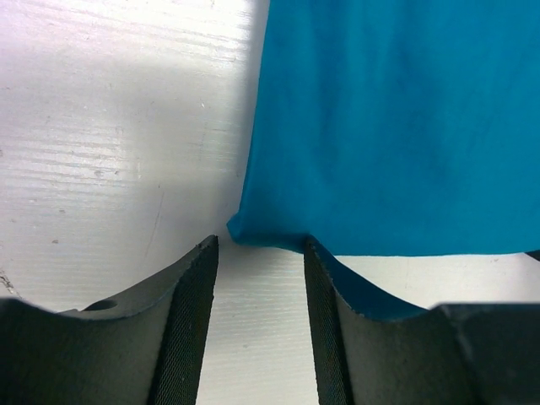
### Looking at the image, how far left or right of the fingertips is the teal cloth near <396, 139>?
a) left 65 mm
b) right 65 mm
b

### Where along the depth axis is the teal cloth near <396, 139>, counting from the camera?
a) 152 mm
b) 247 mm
a

